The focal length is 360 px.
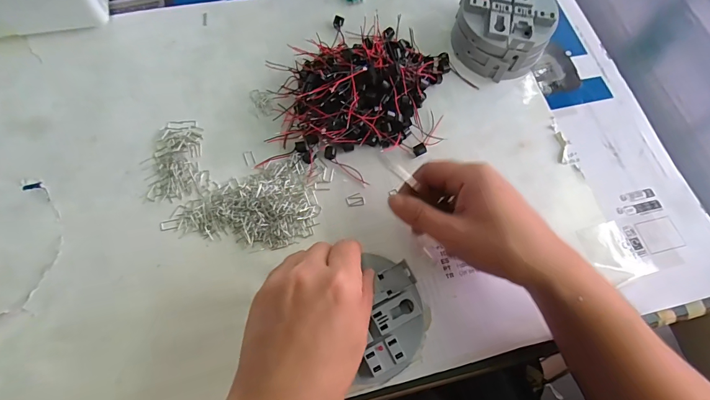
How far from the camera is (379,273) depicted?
0.314m

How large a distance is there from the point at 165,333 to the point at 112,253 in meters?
0.089

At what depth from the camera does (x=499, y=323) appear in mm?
312

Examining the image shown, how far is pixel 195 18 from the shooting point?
0.424 meters

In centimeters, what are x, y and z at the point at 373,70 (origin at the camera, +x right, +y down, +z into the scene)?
(1.9, -12.9, 36.1)

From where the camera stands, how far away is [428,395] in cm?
40.6

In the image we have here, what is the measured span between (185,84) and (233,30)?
0.289 feet

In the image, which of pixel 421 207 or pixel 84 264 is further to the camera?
pixel 84 264

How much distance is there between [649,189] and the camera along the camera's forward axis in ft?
1.211

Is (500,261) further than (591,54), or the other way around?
(591,54)

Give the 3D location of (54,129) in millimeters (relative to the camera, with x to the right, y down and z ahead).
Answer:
(-300, -70, 361)

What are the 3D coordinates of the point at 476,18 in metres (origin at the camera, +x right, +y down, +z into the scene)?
(0.129, -0.193, 0.385)

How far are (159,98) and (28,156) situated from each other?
0.131 meters

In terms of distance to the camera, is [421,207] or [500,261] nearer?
[500,261]

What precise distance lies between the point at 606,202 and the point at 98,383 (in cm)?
48.3

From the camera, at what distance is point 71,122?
0.365m

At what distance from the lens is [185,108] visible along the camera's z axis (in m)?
0.383

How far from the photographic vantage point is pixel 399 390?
0.303 metres

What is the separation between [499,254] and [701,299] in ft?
0.795

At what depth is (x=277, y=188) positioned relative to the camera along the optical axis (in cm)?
34.3

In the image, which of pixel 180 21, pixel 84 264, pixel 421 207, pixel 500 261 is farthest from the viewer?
pixel 180 21

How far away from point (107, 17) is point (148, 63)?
71 mm

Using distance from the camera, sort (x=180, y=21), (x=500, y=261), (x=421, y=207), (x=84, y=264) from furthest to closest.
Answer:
(x=180, y=21) → (x=84, y=264) → (x=421, y=207) → (x=500, y=261)
